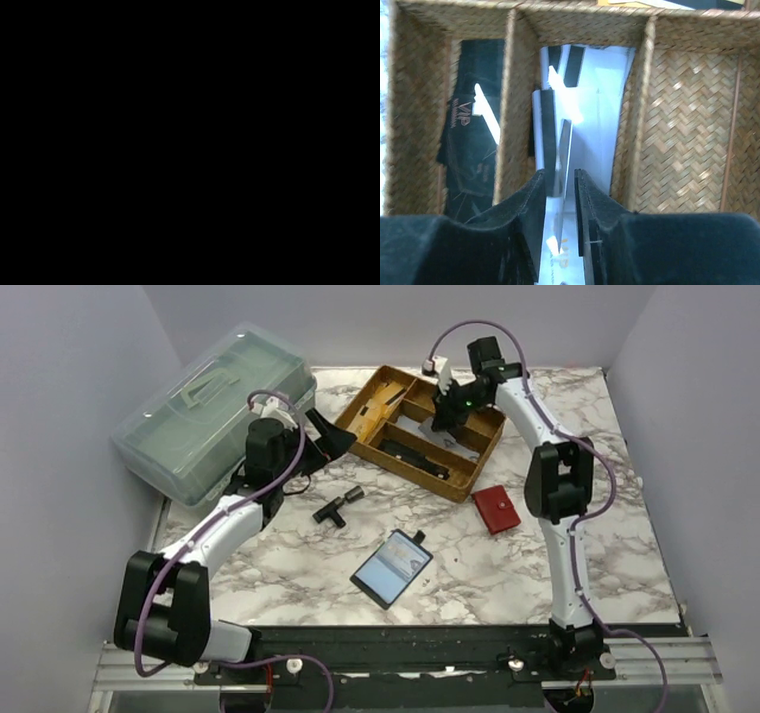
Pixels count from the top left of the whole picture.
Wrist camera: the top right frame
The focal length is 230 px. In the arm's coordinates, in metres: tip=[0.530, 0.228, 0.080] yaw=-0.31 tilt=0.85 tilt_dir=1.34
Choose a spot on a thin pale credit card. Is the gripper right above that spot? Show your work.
Thin pale credit card: at (563, 151)
Going straight down, the gripper lands at: (570, 166)
Error right in the image ≈ -0.006 m
Error up in the image ≈ 0.013 m
Image right, in the arm's axes = (cos(yaw), sin(yaw)) = (cos(-0.31), sin(-0.31)) = (0.952, -0.305)
Image up, in the arm's axes = (-sin(yaw), cos(yaw)) = (0.305, 0.952)
Move = error right * image right + error up * image up = -0.006 * (0.952, -0.305) + 0.013 * (0.305, 0.952) = (-0.002, 0.014) m
Target = tip + move = (0.530, 0.228) + (-0.002, 0.014) = (0.528, 0.242) m
Distance to move = sqrt((-0.002)^2 + 0.014^2) = 0.014 m
Lined up (within 0.02 m)? 0.014 < 0.02, so yes
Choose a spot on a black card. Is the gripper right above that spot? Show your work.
Black card: at (470, 136)
Going straight down, the gripper lands at: (570, 166)
Error right in the image ≈ -0.089 m
Error up in the image ≈ 0.026 m
Image right, in the arm's axes = (cos(yaw), sin(yaw)) = (cos(-0.31), sin(-0.31)) = (0.952, -0.305)
Image up, in the arm's axes = (-sin(yaw), cos(yaw)) = (0.305, 0.952)
Move = error right * image right + error up * image up = -0.089 * (0.952, -0.305) + 0.026 * (0.305, 0.952) = (-0.077, 0.052) m
Target = tip + move = (0.530, 0.228) + (-0.077, 0.052) = (0.453, 0.280) m
Distance to move = sqrt((-0.077)^2 + 0.052^2) = 0.093 m
Lined up (within 0.02 m)? 0.093 >= 0.02, so no
